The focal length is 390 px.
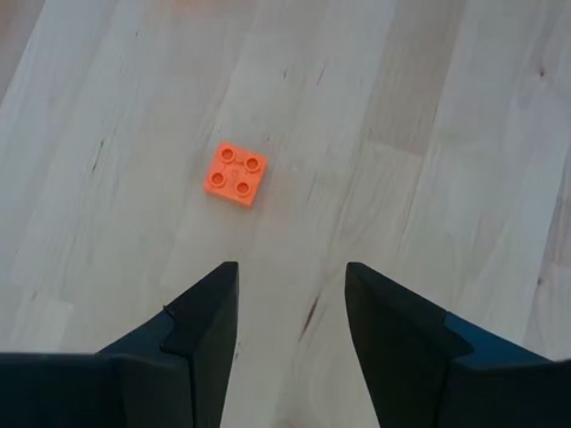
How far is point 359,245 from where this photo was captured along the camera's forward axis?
255 mm

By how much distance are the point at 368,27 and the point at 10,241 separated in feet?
0.918

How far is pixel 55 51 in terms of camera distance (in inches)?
9.79

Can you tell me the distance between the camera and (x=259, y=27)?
0.267 meters

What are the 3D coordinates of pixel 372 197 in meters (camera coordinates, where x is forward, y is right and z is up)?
(0.260, 0.057, 0.011)

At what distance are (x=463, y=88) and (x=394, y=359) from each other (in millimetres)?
252

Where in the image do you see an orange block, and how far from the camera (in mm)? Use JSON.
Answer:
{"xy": [234, 175], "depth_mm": 233}

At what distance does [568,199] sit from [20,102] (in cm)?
37.4

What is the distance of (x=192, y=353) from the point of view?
0.060m

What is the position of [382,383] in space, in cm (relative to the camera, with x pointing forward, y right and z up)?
(8.1, 2.0, -3.5)

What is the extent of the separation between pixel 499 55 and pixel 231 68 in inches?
7.44

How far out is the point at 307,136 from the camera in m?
0.261

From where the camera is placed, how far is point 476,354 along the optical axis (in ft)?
0.209

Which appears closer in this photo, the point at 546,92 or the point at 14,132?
the point at 14,132

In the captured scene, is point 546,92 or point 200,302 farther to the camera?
point 546,92

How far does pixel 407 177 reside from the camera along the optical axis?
26.4cm

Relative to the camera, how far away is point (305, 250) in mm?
250

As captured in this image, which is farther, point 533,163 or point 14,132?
point 533,163
